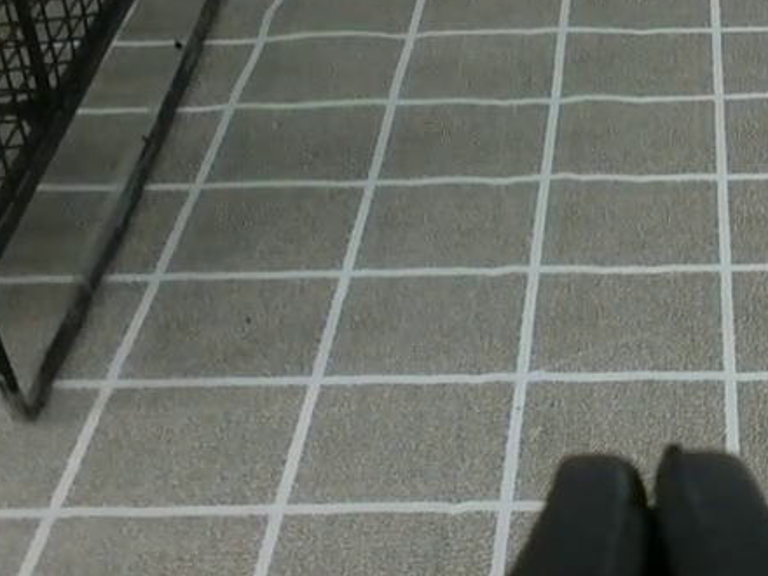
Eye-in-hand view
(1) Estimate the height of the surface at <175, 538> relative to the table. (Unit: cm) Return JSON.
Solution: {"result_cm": 0.0}
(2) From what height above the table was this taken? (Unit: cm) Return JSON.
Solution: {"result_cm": 24.6}
